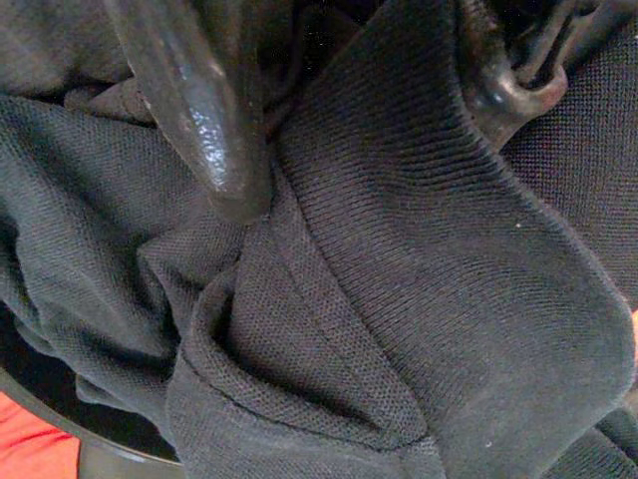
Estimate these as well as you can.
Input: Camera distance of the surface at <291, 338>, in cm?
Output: Roughly 7.8 cm
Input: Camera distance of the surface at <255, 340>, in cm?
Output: Roughly 8.2 cm
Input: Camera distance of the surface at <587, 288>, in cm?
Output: Roughly 7.5 cm
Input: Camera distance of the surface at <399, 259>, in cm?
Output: Roughly 7.6 cm
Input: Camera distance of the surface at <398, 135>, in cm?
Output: Roughly 7.4 cm
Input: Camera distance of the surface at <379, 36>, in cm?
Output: Roughly 6.4 cm
